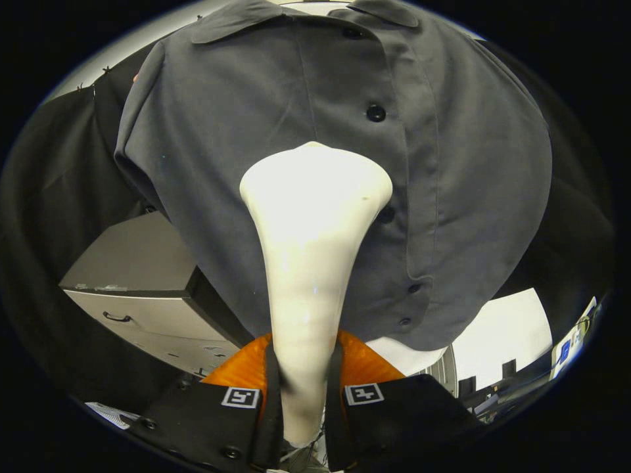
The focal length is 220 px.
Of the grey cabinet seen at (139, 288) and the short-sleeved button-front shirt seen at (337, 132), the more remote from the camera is the grey cabinet.
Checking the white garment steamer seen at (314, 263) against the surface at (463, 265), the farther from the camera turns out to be the surface at (463, 265).
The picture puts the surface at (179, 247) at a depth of 29.3cm.
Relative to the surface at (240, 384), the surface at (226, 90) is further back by 5.7cm.
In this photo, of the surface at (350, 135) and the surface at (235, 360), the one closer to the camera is the surface at (235, 360).
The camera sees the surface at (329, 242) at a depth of 10.4cm.
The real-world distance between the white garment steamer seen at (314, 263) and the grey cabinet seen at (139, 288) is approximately 28.4cm.
